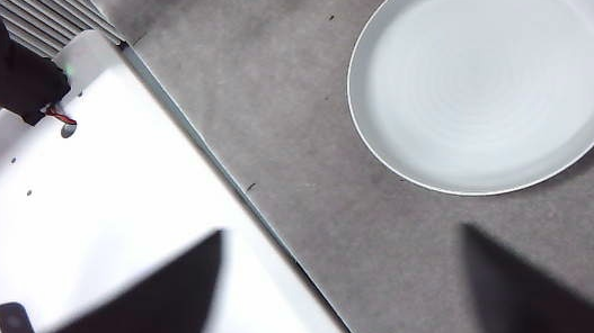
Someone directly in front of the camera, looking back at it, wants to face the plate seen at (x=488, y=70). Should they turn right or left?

left

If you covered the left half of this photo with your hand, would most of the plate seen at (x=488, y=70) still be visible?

yes

